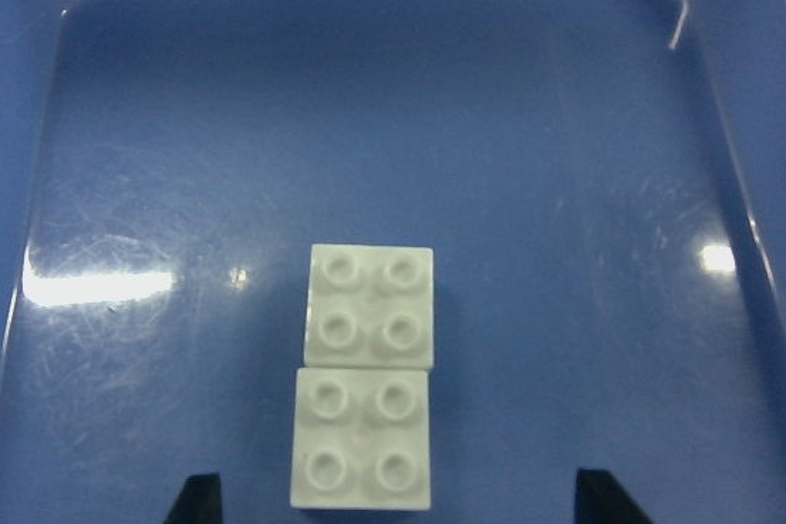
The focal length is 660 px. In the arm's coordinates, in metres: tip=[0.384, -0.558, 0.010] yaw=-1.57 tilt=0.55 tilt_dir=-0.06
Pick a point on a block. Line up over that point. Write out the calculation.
Block: pixel (361, 423)
Spot straight below the gripper: (395, 494)
Error right in the image ≈ -0.008 m
Error up in the image ≈ 0.015 m
Image right, in the arm's axes = (cos(yaw), sin(yaw)) = (cos(-1.57), sin(-1.57)) = (0.001, -1.000)
Image up, in the arm's axes = (-sin(yaw), cos(yaw)) = (1.000, 0.001)
Move = error right × image right + error up × image up = -0.008 × (0.001, -1.000) + 0.015 × (1.000, 0.001) = (0.015, 0.008) m
Target = tip + move = (0.384, -0.558) + (0.015, 0.008) = (0.399, -0.550) m
Length of the move = √(0.015² + 0.008²) = 0.017 m
Already lined up (within 0.02 m)? 0.017 < 0.02, so yes
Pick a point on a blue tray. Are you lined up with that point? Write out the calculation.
Blue tray: pixel (165, 104)
Spot straight below the gripper: (395, 494)
Error right in the image ≈ -0.068 m
Error up in the image ≈ 0.121 m
Image right, in the arm's axes = (cos(yaw), sin(yaw)) = (cos(-1.57), sin(-1.57)) = (0.001, -1.000)
Image up, in the arm's axes = (-sin(yaw), cos(yaw)) = (1.000, 0.001)
Move = error right × image right + error up × image up = -0.068 × (0.001, -1.000) + 0.121 × (1.000, 0.001) = (0.121, 0.068) m
Target = tip + move = (0.384, -0.558) + (0.121, 0.068) = (0.505, -0.490) m
Length of the move = √(0.121² + 0.068²) = 0.139 m
Lined up (within 0.02 m)? 0.139 ≥ 0.02, so no
